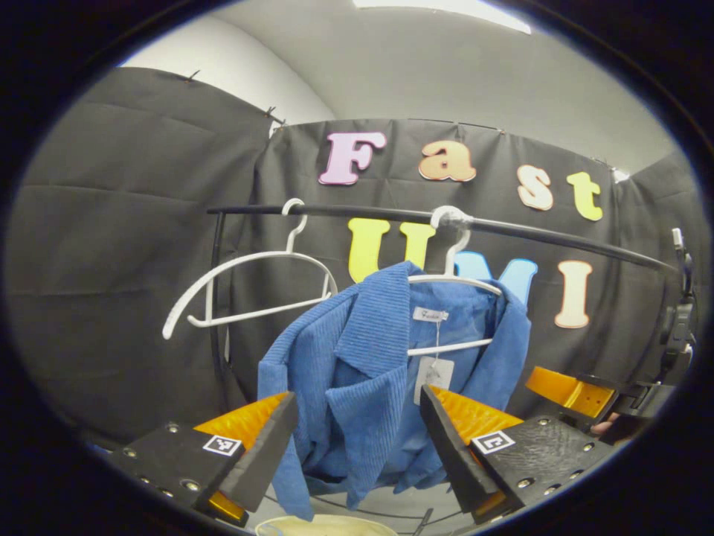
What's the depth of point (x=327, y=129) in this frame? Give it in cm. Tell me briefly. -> Depth: 101.4 centimeters.
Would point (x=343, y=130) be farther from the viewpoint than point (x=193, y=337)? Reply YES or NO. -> YES
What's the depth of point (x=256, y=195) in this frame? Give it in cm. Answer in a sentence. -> Its depth is about 103.5 centimeters.
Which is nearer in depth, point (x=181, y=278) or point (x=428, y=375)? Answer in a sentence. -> Point (x=428, y=375) sits closer.
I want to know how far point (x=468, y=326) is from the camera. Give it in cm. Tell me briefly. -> Close to 30.2 centimeters.
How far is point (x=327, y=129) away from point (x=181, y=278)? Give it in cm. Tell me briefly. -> Somewhere around 104.8 centimeters.
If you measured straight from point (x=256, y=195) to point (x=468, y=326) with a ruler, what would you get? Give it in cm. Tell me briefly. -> Roughly 109.7 centimeters in a straight line.
